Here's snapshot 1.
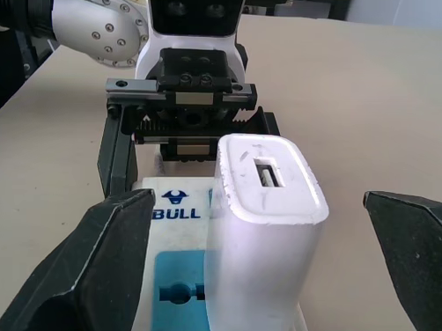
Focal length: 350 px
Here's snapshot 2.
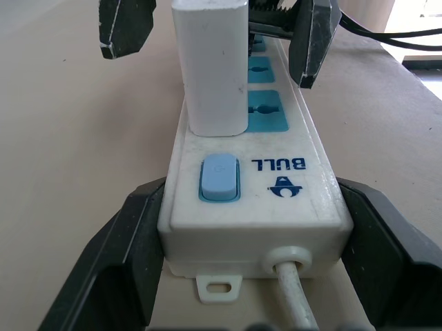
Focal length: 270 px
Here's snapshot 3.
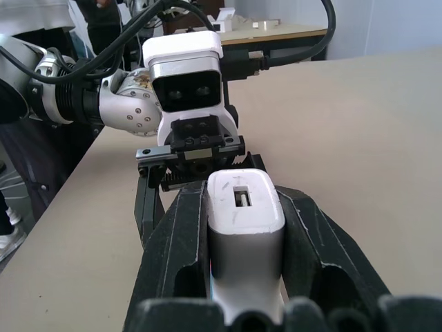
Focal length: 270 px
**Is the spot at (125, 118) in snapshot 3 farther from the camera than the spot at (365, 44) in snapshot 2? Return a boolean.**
true

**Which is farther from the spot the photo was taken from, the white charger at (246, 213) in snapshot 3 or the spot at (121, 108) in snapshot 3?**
the spot at (121, 108) in snapshot 3

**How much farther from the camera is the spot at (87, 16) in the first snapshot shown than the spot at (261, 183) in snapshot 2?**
16.2 centimeters

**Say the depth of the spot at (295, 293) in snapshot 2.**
7.9 centimeters

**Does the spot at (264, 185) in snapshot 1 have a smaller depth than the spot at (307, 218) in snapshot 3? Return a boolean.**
false

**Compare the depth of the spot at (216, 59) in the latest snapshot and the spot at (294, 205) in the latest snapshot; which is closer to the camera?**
the spot at (294, 205) in the latest snapshot

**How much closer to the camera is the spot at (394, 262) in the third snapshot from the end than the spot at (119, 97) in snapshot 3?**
19.2 centimeters

